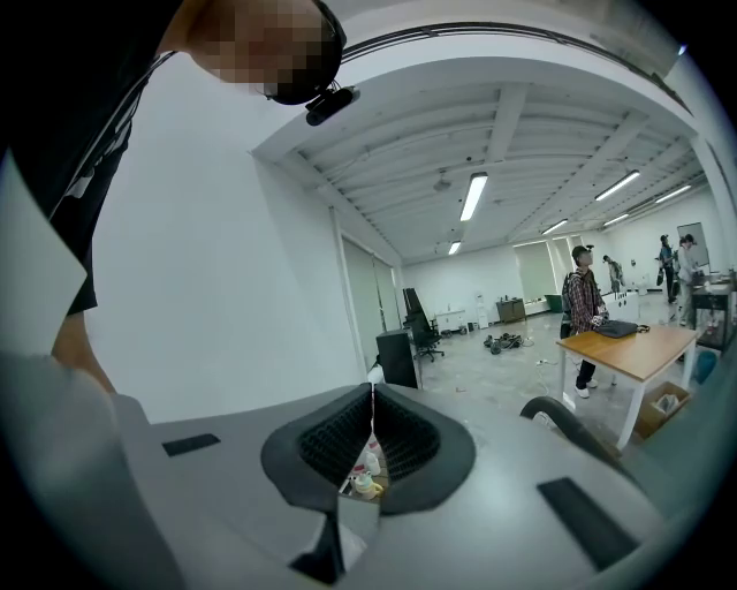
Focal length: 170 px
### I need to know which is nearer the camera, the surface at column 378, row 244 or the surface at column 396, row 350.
surface at column 396, row 350

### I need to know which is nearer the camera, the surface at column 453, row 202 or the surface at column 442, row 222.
surface at column 453, row 202

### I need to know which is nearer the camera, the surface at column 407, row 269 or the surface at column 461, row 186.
surface at column 461, row 186

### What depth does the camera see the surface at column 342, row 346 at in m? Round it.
1.7

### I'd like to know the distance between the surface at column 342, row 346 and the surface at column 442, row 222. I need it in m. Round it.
3.1

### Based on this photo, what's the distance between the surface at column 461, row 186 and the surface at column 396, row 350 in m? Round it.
2.5

